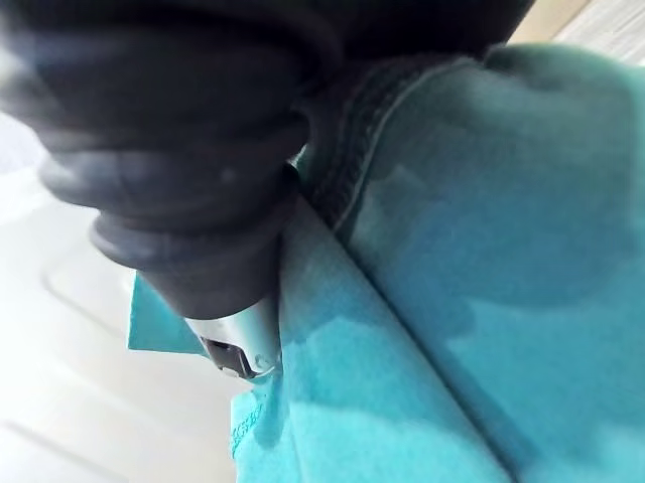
Operator: Is it the spot at pixel <259, 77> or the spot at pixel <383, 196> that's farther from the camera?
Robot: The spot at pixel <383, 196>
Operator: Is it the spot at pixel <416, 224> or the spot at pixel <43, 172> that's farther from the camera?
Robot: The spot at pixel <416, 224>
Operator: Along the viewing direction, how far away is the spot at pixel <493, 352>? Write numbers in words.
Robot: Eight centimetres
Operator: For this image, determine the depth of the spot at pixel <402, 366>. Write numbers in words.
Robot: Eight centimetres
